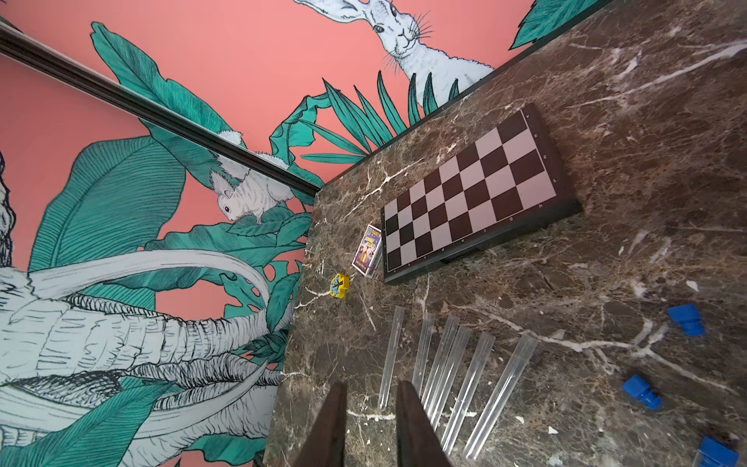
### Along whichever side is longest, how long is the chessboard, in cm? Tell me briefly.
Looks like 27.2 cm.

